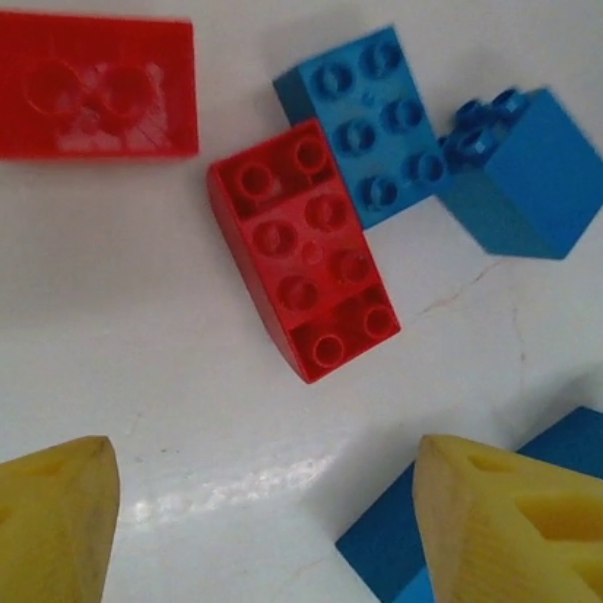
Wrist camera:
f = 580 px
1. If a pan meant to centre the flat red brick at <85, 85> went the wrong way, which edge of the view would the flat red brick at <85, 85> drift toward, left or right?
Left.
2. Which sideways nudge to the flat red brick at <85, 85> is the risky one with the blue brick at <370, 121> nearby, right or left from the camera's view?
Right.
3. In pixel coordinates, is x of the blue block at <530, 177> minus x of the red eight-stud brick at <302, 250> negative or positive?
Positive.
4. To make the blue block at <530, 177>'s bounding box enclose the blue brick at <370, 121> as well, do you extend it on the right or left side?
Left.
